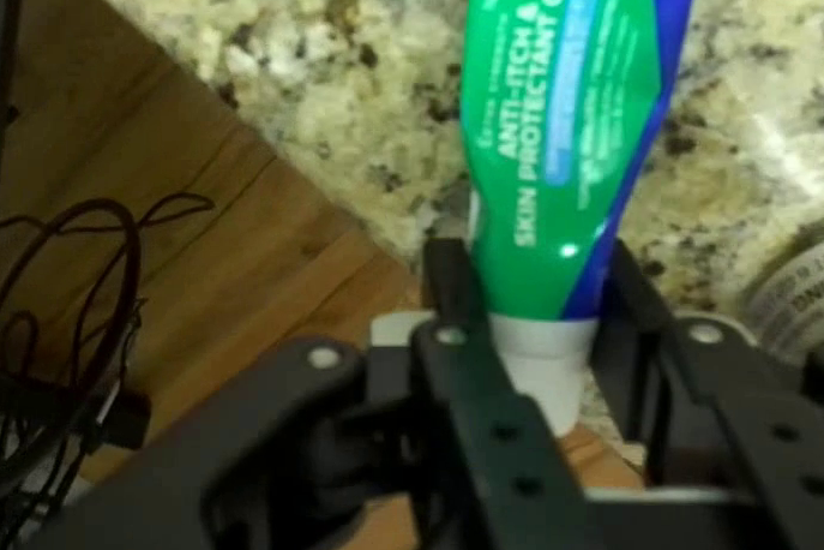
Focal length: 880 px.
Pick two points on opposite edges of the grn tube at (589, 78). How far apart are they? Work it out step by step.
Physical size ~ 3.3 cm
Endpoints: (466, 47), (668, 98)
Size in the image = sqrt((668 - 466)**2 + (98 - 47)**2) = 208 px
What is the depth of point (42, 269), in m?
1.21
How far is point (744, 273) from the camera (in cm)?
18.6
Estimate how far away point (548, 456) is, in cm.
9.3
